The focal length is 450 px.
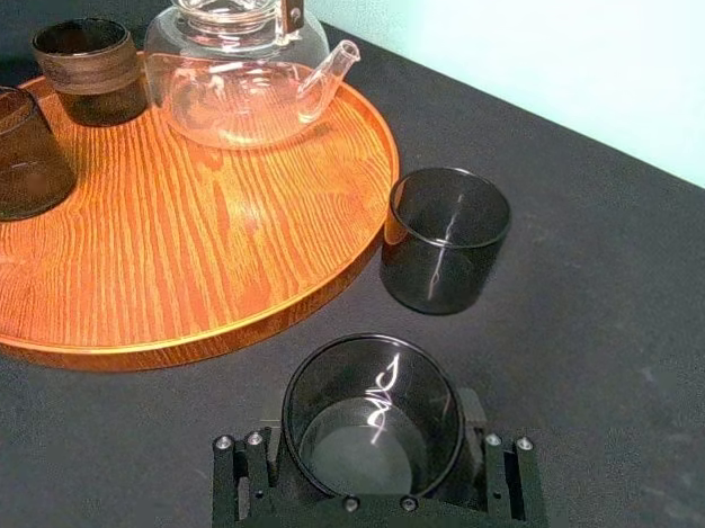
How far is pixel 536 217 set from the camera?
315 millimetres

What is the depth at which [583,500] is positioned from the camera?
0.19 m

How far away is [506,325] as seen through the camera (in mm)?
253

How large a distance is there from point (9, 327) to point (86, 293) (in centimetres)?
3.9

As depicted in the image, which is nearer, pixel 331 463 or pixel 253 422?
pixel 331 463

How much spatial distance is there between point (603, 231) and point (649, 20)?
6.30 inches

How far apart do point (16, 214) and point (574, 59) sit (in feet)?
1.42

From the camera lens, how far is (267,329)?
0.773ft

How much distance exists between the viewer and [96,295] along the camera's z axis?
251mm

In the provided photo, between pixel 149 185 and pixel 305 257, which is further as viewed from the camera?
pixel 149 185

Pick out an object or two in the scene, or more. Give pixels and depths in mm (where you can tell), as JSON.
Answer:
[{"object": "loose glass", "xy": [445, 238]}, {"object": "tray", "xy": [219, 253], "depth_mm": 277}]

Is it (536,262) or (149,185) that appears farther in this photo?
(149,185)

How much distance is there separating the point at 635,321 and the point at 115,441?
0.29 m

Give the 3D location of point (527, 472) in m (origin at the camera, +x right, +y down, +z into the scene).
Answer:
(0.057, 0.068, 0.142)

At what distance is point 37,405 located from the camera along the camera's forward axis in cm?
21.1

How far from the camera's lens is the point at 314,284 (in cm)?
24.2

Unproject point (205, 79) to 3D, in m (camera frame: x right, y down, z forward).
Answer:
(-0.100, -0.126, 0.304)

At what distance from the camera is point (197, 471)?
0.638ft
